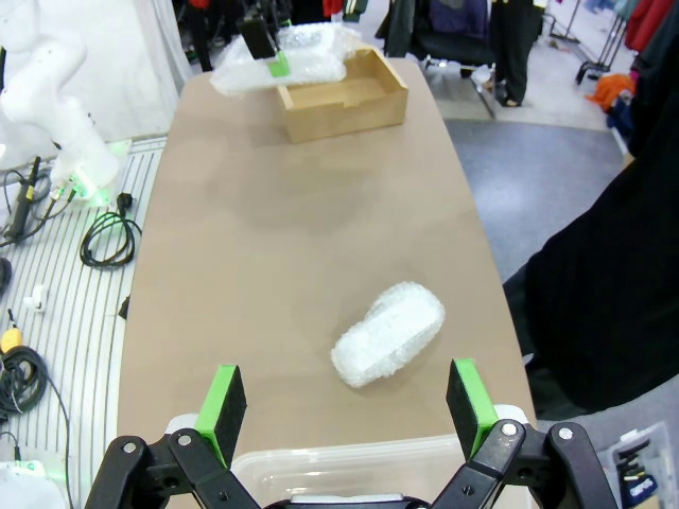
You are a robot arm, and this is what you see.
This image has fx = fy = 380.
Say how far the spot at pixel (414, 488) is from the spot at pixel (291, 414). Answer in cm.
18.9 centimetres.
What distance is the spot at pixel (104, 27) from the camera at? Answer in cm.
131.6 centimetres.
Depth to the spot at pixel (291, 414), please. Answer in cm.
48.1 centimetres.
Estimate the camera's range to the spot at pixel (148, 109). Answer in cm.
181.2 centimetres.
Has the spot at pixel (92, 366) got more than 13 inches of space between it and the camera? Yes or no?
Yes.
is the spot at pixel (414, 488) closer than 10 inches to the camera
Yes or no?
No.
